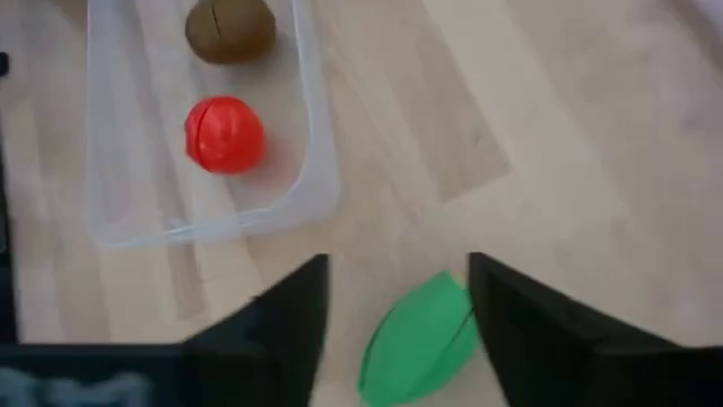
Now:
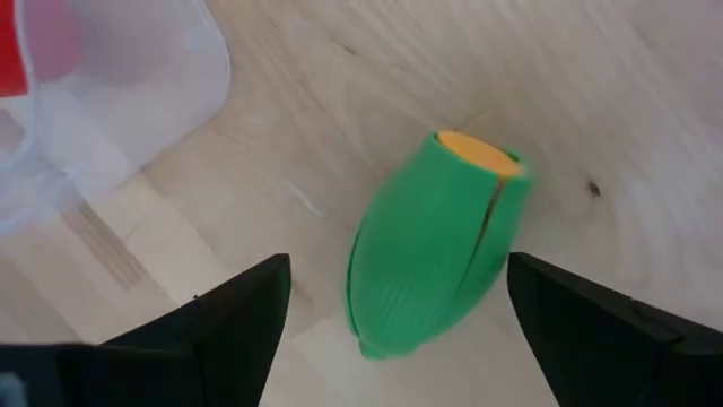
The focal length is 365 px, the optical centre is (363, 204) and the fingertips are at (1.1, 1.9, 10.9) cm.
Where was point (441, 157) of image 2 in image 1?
[447, 284]
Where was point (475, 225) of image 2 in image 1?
[457, 322]
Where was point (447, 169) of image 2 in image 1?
[449, 290]
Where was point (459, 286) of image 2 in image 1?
[440, 357]
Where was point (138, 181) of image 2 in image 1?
[239, 244]
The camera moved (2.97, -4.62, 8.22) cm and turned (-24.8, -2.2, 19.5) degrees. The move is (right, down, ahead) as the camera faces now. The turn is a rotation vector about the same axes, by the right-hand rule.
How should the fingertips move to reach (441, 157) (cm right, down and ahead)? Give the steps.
In image 1: (447, 284)
Lens distortion: small
With the camera's turn undone = (447, 284) rotated by (24.8, 2.2, -19.5) degrees = (459, 90)
Disparity in y = 90 - 157 = -67 px
Pixels from centre = 90 - 204 = -114 px
Depth = (focal length × move down - pixels from centre × move ahead) / disparity = (365 × (-4.62) - (-114) × 8.22) / (-67) = (-1686.3 - (-937.08)) / (-67) = -749.22 / (-67) = 11.2 cm
Right of the camera = (x - centre x) × depth / focal length = (441 - 363) × 11.2 / 365 = 2.4 cm
Down from the camera = (y - centre y) × depth / focal length = (157 - 204) × 11.2 / 365 = -1.4 cm
Offset = (right, down, depth) - fingertips = (2.4, -1.4, 11.2) - (1.1, 1.9, 10.9) = (1.3, -3.3, 0.3) cm
Between the fingers? no
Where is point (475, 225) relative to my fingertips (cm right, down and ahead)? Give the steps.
In image 1: (457, 322)
Lens distortion: small
With the camera's turn undone = (457, 322) rotated by (24.8, 2.2, -19.5) degrees = (477, 123)
Disparity in y = 123 - 225 = -102 px
Pixels from centre = 123 - 204 = -81 px
Depth = (focal length × move down - pixels from centre × move ahead) / disparity = (365 × (-4.62) - (-81) × 8.22) / (-102) = (-1686.3 - (-665.82)) / (-102) = -1020.48 / (-102) = 10.0 cm
Right of the camera = (x - centre x) × depth / focal length = (475 - 363) × 10.0 / 365 = 3.1 cm
Down from the camera = (y - centre y) × depth / focal length = (225 - 204) × 10.0 / 365 = 0.6 cm
Offset = (right, down, depth) - fingertips = (3.1, 0.6, 10.0) - (1.1, 1.9, 10.9) = (2.0, -1.3, -0.9) cm
Between the fingers? maybe
